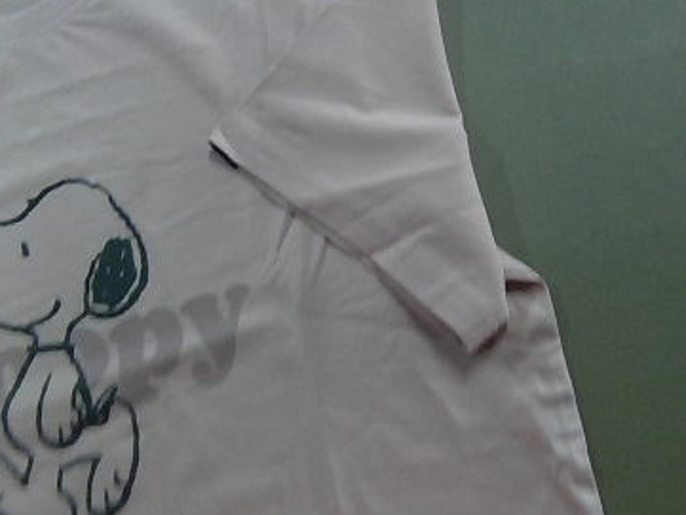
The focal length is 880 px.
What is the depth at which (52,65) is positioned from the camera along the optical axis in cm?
48.6

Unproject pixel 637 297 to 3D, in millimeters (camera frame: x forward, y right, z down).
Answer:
(400, 136, 18)

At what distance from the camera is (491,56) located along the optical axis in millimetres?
438

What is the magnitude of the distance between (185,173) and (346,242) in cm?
9.4

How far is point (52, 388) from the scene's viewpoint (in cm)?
44.6

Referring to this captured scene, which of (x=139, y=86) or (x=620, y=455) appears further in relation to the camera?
(x=139, y=86)

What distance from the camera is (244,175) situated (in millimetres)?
449

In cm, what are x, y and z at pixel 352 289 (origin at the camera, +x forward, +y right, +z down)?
(42.6, 0.5, 1.6)

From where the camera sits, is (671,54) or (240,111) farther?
(240,111)

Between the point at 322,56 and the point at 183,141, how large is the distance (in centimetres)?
8.5

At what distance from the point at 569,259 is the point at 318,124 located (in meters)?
0.14

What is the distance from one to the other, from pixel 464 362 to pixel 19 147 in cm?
26.4

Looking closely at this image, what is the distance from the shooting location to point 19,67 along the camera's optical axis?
1.607 ft

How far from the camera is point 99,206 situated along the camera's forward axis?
46.3 cm

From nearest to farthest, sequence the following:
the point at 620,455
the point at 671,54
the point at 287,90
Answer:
the point at 620,455, the point at 671,54, the point at 287,90

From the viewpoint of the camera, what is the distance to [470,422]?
15.81 inches

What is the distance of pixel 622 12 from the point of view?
1.408 feet

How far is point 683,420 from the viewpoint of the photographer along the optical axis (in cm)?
38.6

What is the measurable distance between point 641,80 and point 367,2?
0.475 feet

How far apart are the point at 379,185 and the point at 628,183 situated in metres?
0.12

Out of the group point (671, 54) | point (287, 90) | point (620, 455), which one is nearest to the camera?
point (620, 455)

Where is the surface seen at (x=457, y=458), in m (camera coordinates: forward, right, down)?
(0.400, 0.052, 0.091)

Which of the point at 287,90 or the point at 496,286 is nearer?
the point at 496,286
